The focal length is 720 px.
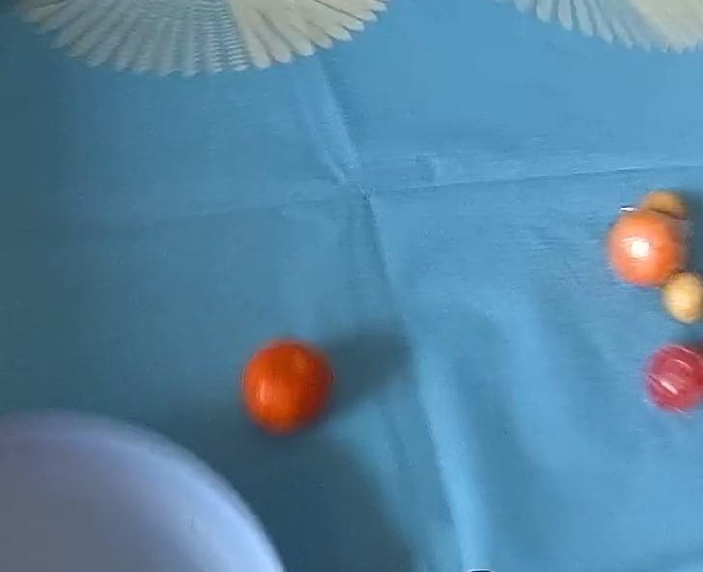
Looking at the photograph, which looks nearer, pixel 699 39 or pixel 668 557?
pixel 668 557

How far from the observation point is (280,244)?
35.2cm

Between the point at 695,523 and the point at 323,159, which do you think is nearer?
the point at 695,523

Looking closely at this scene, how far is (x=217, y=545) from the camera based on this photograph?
9.87 inches

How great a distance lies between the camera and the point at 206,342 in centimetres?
31.9

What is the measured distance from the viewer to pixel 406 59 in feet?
1.42

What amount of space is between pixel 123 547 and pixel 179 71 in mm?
283

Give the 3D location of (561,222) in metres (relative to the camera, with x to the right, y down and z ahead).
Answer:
(0.112, -0.036, 0.373)

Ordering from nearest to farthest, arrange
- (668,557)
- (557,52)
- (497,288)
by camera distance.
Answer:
(668,557)
(497,288)
(557,52)

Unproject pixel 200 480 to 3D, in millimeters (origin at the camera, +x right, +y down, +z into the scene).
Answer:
(-56, 72, 255)

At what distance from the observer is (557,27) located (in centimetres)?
46.6

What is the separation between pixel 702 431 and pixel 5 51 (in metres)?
0.46

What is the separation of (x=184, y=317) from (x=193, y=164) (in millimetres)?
94

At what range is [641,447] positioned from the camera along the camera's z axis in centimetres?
30.5

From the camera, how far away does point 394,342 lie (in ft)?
1.07

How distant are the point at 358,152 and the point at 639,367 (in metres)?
0.18

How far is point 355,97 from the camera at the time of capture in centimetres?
41.1
